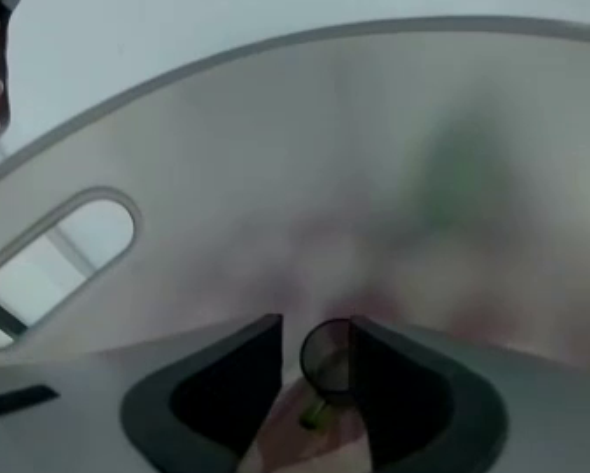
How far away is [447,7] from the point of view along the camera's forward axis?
280 millimetres

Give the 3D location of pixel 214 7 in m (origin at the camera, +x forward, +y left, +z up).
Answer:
(0.336, 0.147, 0.377)

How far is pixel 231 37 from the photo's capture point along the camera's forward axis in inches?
14.80

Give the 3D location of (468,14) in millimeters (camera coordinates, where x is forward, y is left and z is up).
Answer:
(256, -258, 320)

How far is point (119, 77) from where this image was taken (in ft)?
1.223

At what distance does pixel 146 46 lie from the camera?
1.151ft

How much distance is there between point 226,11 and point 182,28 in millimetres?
82

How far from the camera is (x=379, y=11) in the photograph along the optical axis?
382 millimetres

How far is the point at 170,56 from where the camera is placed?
0.373 metres

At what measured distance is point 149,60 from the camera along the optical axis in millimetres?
368

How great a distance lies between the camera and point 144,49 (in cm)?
35.4

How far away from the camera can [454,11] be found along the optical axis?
273 millimetres

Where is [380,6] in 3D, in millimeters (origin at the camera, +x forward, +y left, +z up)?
(376, -164, 444)
